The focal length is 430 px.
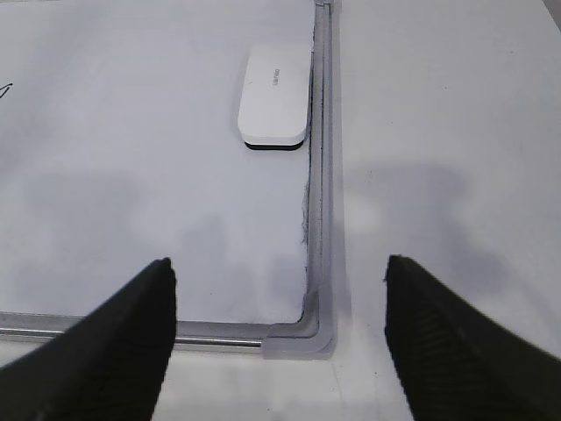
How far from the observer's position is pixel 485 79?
1.428ft

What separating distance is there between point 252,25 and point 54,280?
0.35m

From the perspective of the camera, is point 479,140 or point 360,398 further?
point 479,140

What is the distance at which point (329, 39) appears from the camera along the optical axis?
0.48m

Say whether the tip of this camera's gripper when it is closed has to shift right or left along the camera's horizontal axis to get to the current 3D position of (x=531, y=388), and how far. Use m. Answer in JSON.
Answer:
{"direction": "right", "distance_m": 0.037}

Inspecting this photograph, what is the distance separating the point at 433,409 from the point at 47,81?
0.50 m

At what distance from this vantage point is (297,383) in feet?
0.92

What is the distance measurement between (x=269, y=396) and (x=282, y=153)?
19.8 centimetres

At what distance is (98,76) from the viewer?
0.47 meters

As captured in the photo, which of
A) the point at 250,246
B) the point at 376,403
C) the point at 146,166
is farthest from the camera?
the point at 146,166

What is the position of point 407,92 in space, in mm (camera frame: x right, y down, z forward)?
(124, -102, 431)

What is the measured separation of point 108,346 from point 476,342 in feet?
0.22

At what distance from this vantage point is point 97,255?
1.094ft

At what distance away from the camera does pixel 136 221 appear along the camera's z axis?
0.35 metres

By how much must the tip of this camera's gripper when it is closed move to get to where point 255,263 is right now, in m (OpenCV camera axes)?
(-0.019, 0.026, 0.201)

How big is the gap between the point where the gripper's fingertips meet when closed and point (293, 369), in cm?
18.6

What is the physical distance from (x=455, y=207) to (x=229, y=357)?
0.21 m

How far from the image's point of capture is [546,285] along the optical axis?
308 millimetres

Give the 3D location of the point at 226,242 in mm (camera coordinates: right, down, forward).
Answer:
(-44, 37, 335)

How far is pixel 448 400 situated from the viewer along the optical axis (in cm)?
8.2

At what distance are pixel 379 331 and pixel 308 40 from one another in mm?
327

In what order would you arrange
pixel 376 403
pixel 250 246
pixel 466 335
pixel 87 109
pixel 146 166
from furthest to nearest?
pixel 87 109
pixel 146 166
pixel 250 246
pixel 376 403
pixel 466 335

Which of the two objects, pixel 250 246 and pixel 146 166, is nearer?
pixel 250 246

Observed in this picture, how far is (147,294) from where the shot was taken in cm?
9.8

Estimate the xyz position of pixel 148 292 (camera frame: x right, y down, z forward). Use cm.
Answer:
(-3.1, 2.2, 9.9)

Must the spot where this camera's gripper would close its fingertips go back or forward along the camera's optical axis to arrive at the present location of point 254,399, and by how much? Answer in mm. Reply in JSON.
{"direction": "forward", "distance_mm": 155}
